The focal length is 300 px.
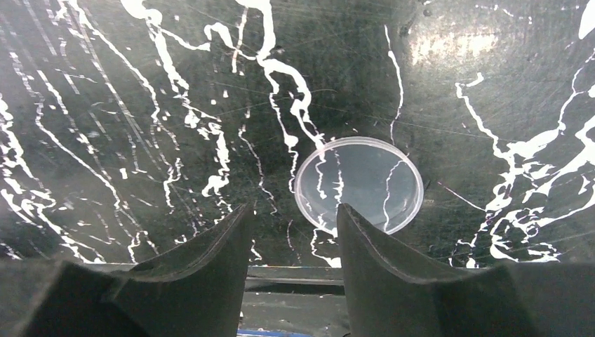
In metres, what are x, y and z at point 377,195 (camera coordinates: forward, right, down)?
(0.168, 0.044, 0.013)

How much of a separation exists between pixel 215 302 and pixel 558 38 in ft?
0.489

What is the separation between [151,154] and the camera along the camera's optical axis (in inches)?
7.03

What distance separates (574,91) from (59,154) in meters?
0.275

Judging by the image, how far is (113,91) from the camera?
0.158m

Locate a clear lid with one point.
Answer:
(359,183)

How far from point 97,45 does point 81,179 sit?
0.101 metres

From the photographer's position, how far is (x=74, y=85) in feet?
0.524

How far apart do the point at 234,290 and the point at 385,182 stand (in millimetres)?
95

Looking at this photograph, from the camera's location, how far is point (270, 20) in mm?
125

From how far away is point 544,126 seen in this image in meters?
0.130

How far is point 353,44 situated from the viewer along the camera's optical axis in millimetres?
125

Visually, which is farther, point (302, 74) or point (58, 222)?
point (58, 222)

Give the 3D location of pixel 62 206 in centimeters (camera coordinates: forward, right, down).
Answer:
(22.3, -17.5, 2.6)

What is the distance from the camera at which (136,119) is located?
166mm

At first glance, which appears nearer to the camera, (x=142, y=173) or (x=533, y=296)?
(x=533, y=296)

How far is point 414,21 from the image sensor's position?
4.57 inches
